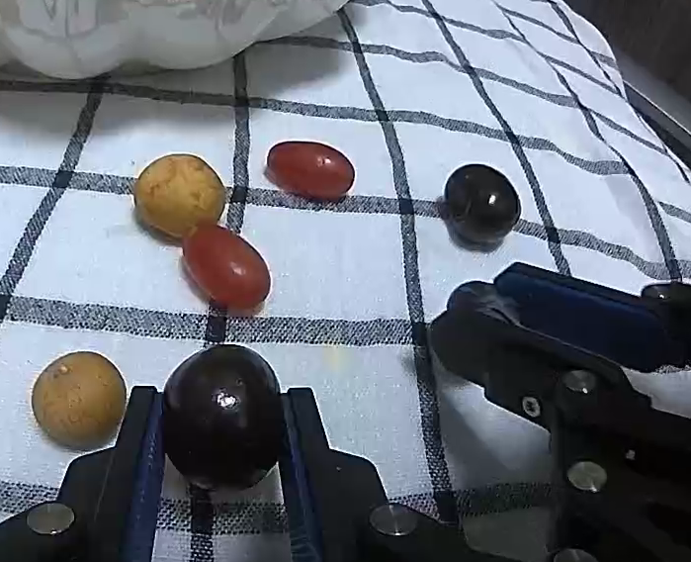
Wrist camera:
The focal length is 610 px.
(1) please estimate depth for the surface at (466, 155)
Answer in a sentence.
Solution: The surface at (466, 155) lies at roughly 24.5 centimetres from the camera.
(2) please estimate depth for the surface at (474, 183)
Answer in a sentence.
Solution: The surface at (474, 183) lies at roughly 20.6 centimetres from the camera.
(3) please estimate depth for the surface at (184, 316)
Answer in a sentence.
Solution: The surface at (184, 316) lies at roughly 16.6 centimetres from the camera.
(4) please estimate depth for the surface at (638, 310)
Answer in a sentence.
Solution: The surface at (638, 310) lies at roughly 14.3 centimetres from the camera.
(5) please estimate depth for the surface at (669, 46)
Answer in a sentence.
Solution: The surface at (669, 46) lies at roughly 46.3 centimetres from the camera.
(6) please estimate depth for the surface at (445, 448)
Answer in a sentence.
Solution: The surface at (445, 448) lies at roughly 16.2 centimetres from the camera.
